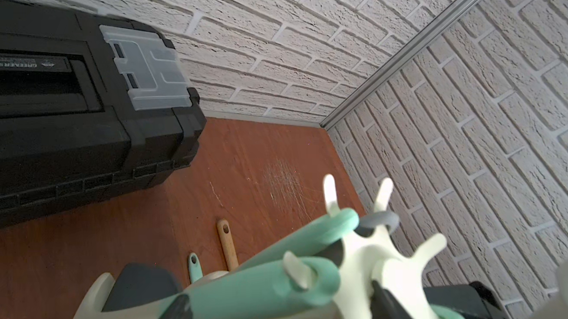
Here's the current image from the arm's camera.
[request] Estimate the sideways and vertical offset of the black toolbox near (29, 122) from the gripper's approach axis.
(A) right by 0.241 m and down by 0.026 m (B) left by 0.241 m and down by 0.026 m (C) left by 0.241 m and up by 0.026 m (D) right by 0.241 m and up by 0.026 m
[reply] B
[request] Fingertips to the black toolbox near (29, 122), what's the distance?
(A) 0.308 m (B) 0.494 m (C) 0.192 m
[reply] A
